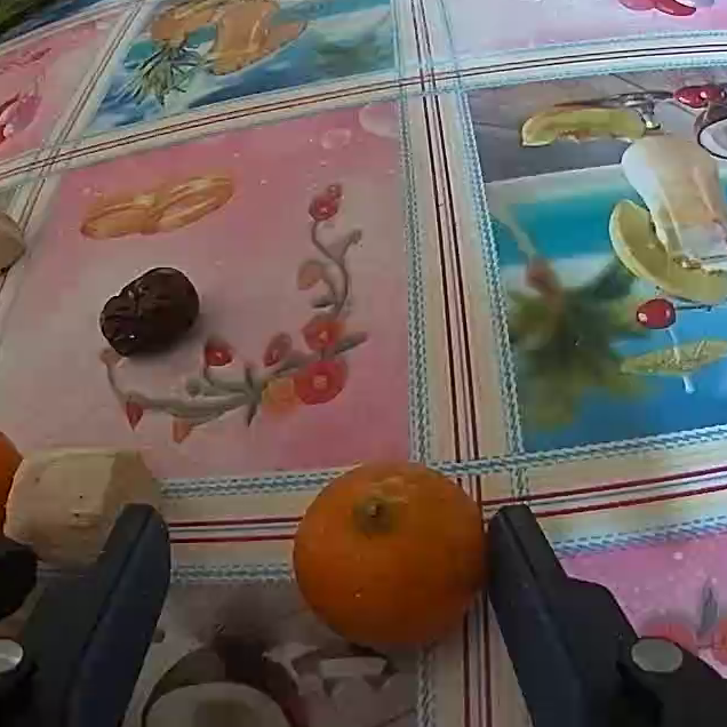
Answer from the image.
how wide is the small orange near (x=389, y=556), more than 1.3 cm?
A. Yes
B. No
A
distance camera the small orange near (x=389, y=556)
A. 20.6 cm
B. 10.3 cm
B
